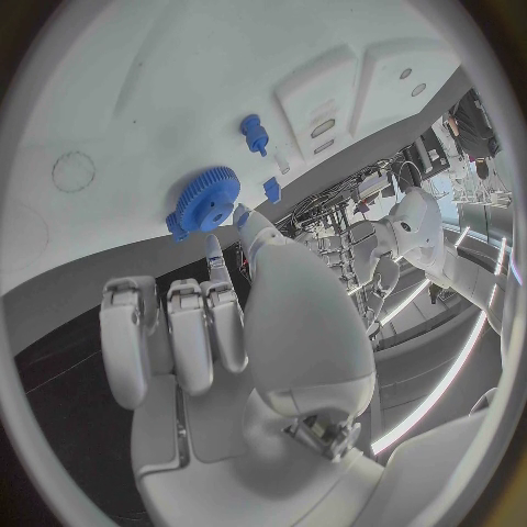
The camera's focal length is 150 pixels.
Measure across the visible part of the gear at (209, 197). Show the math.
Actual span ≈ 7.4 cm
Edges: (172, 236), (234, 173)
Span in the image = sqrt((234 - 172)^2 + (236 - 173)^2) = 88 px
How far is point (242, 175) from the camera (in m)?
0.135
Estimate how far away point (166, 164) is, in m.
0.072
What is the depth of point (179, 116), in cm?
5.1
